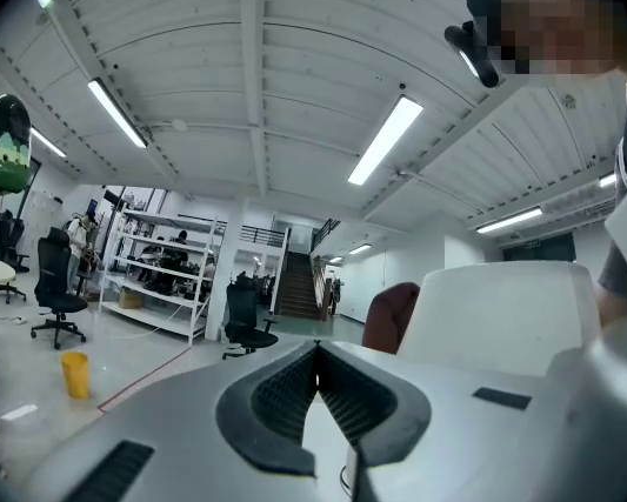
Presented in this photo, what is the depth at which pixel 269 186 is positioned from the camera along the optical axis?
3.24 metres

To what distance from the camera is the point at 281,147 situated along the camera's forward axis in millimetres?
2239

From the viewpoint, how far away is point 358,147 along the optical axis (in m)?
2.03

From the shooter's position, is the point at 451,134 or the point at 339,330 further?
the point at 339,330

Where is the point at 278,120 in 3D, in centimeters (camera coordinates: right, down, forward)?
(-41.0, -152.6, 179.6)

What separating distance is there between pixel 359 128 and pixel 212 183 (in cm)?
284.5

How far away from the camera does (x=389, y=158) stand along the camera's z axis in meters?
2.09

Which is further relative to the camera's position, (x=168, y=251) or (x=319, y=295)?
(x=319, y=295)

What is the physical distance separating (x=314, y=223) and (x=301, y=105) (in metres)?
4.11

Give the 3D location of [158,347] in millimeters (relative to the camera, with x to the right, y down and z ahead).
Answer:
(-2033, 1247, 1699)

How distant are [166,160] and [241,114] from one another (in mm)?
2053

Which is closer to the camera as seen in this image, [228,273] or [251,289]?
[251,289]

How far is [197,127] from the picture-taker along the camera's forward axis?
1.89 metres

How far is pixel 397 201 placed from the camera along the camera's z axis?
296.0 cm

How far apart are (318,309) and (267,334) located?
108.32 inches

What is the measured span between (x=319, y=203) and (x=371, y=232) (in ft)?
6.20

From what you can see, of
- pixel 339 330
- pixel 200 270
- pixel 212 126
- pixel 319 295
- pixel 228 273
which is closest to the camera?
pixel 212 126

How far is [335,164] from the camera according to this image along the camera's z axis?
2.41 meters

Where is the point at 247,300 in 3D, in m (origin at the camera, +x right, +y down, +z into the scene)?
(-0.870, 0.650, 2.217)

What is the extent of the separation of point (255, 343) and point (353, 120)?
2684 millimetres

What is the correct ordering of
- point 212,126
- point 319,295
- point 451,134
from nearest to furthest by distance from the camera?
point 451,134
point 212,126
point 319,295

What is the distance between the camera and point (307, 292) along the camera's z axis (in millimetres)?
4830

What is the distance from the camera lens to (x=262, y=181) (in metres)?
2.81
